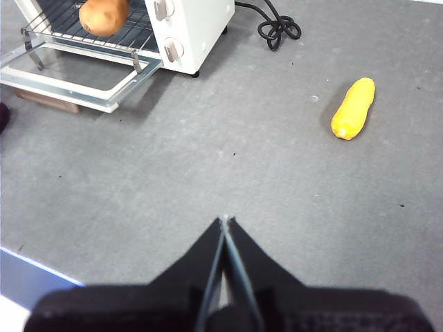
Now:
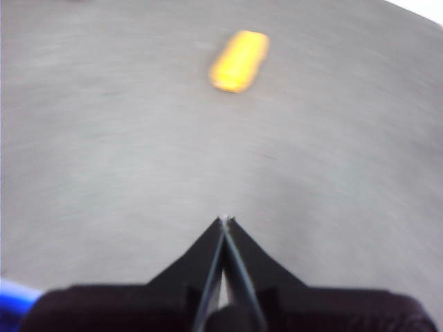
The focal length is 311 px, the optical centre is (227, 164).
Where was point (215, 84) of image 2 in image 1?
[333, 133]
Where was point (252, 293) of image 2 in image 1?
on the gripper
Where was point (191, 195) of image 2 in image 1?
[317, 245]
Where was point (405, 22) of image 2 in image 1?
out of view
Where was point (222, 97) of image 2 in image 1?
[342, 145]
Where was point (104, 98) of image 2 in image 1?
[234, 156]
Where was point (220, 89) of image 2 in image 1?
[337, 137]
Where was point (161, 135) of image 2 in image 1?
[284, 187]
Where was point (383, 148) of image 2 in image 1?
out of view
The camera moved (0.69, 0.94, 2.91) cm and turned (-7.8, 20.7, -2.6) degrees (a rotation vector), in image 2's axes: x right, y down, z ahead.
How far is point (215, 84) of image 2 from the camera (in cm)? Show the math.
Same point in image 1: (333, 133)
Lens distortion: small
Without the rotation = (333, 133) rotated by (7.8, -20.7, 2.6) degrees = (220, 94)
Disparity in y = 94 − 84 = 10 px
Pixels from centre = 94 − 164 = -70 px
Depth = (focal length × move down − pixels from centre × move ahead) / disparity = (311 × 0.94 − (-70) × 2.91) / 10 = (292.34 − (-203.7)) / 10 = 496.04 / 10 = 49.6 cm
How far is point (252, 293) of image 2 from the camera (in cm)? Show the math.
Same point in image 1: it moves with the camera, so can't triangulate
Estimated depth ≈ 7.7 cm
